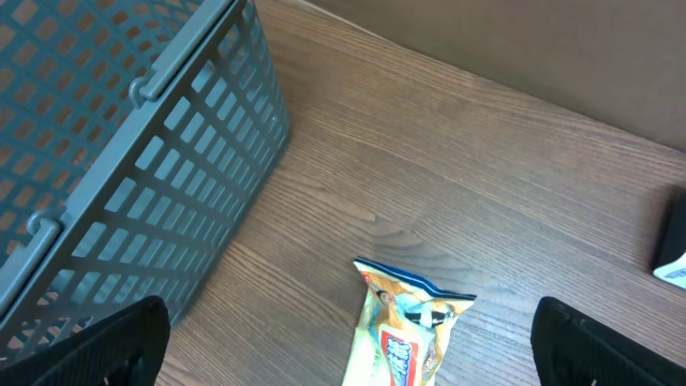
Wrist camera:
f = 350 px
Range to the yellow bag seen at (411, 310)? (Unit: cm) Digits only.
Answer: 35.3
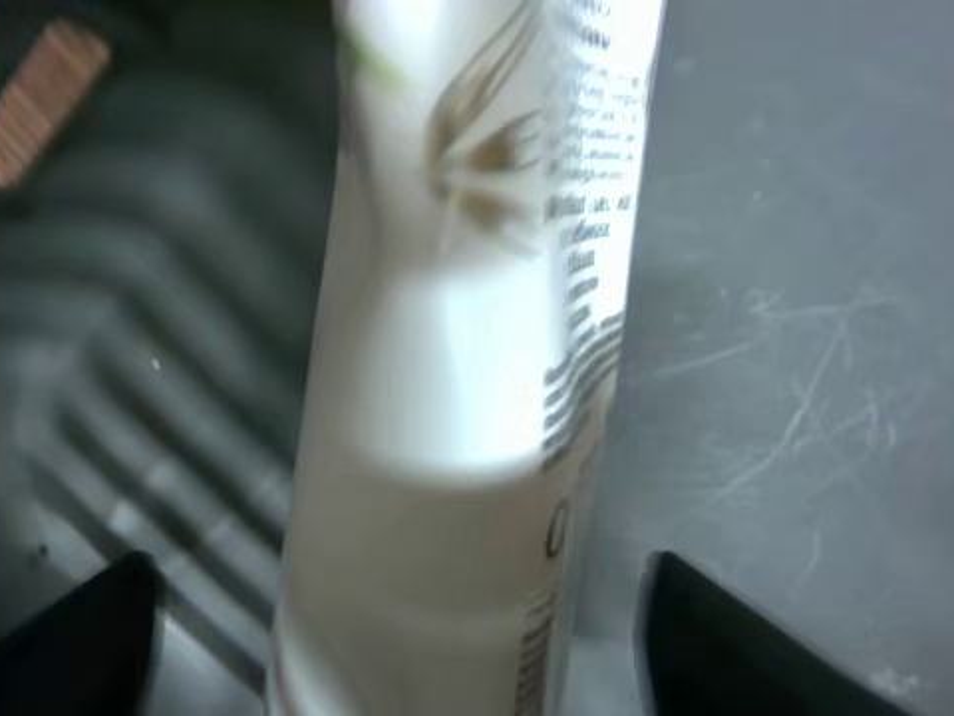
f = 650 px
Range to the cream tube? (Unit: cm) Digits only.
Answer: 6.7
